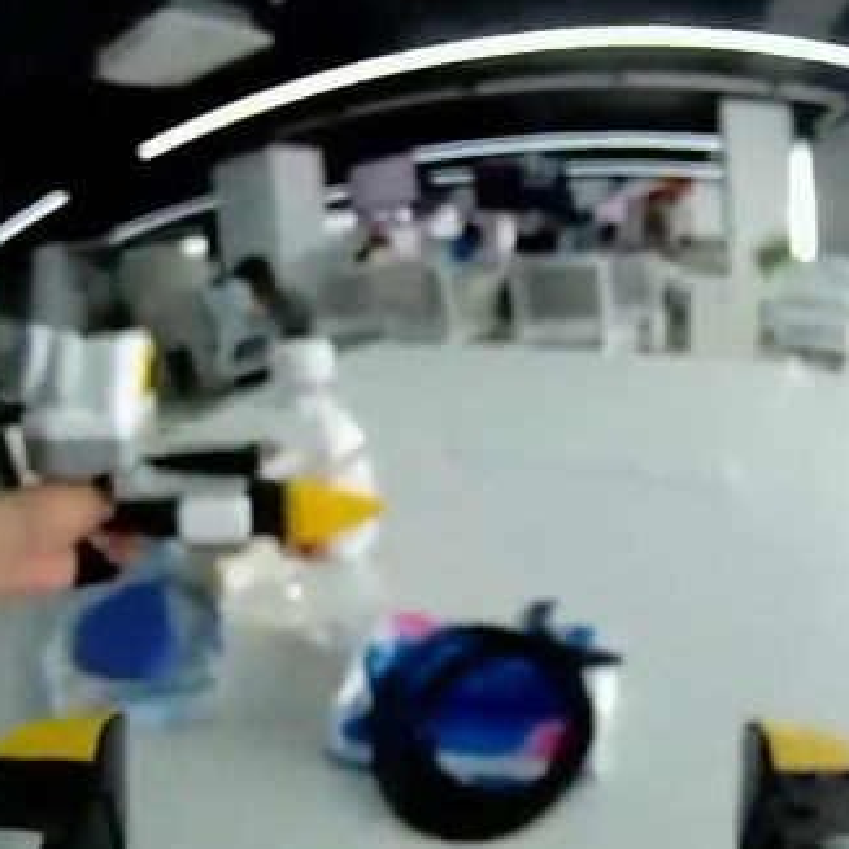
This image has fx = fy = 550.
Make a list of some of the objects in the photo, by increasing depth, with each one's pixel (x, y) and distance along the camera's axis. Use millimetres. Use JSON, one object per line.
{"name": "black ring", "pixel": [406, 772], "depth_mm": 222}
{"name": "blue plastic packet", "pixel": [502, 723], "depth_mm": 250}
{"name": "clear blue plastic container", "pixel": [146, 645], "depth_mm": 310}
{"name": "white plastic bottle", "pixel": [333, 595], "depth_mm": 372}
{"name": "white office chair", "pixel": [567, 302], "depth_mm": 2262}
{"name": "computer monitor", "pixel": [528, 183], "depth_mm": 2975}
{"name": "computer monitor", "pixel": [388, 185], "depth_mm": 3179}

